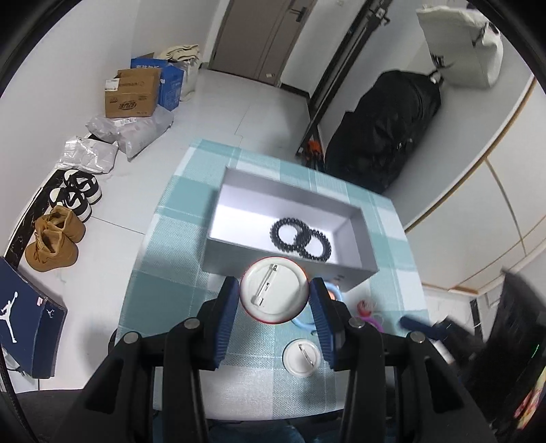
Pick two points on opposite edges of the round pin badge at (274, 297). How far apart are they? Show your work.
Real size: about 4.1 cm
Opposite edges: (274, 256), (274, 324)
Size in pixels = 324 - 256 = 68 px
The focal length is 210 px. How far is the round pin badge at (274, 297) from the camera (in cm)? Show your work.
Distance from the camera = focal length * real size / size in pixels = 210 * 4.1 / 68 = 12.7 cm
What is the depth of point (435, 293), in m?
0.906
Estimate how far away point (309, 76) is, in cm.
186.4
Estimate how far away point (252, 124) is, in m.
1.265
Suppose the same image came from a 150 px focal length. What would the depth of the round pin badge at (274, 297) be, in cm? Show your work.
Distance from the camera = focal length * real size / size in pixels = 150 * 4.1 / 68 = 9.0 cm
